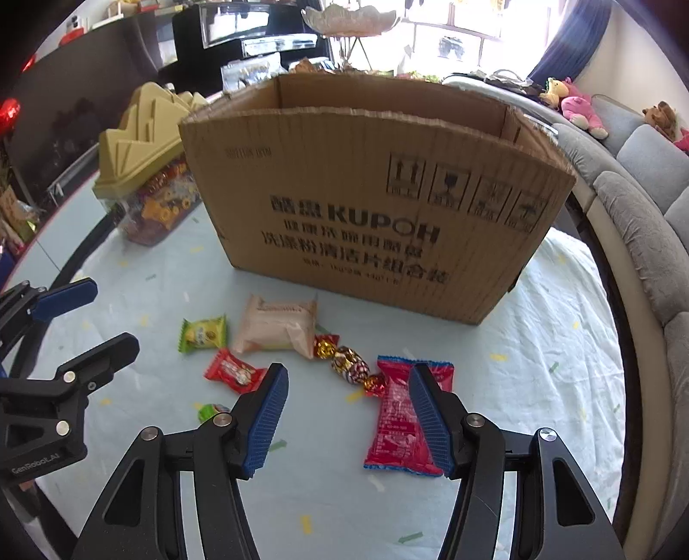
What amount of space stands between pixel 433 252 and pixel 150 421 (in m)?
0.242

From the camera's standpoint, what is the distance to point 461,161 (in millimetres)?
98

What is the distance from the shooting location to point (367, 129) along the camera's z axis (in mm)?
100

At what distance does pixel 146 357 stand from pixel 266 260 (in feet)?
0.468

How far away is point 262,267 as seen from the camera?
221mm

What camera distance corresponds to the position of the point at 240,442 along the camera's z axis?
64 millimetres

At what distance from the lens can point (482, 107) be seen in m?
0.169

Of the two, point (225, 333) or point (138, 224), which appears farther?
point (138, 224)

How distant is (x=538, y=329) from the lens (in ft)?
0.654

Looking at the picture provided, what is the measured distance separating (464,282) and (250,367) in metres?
0.157

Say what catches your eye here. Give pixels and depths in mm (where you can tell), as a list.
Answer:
- gold foil sweet (347, 359): 169 mm
- grey sofa (645, 207)
- long red packet (396, 418): 149 mm
- white pouch (277, 329): 174 mm
- small green lollipop (211, 411)
- small red candy (235, 371): 168 mm

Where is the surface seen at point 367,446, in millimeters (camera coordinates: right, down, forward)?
(12, 97, 152)

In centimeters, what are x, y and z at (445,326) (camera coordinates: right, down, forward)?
(7.9, 2.4, 20.4)

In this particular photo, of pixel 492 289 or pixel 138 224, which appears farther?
pixel 138 224

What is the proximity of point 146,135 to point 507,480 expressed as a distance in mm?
478

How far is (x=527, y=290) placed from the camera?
225mm

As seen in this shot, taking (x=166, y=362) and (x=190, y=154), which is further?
(x=166, y=362)

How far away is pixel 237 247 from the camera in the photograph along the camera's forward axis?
0.676ft
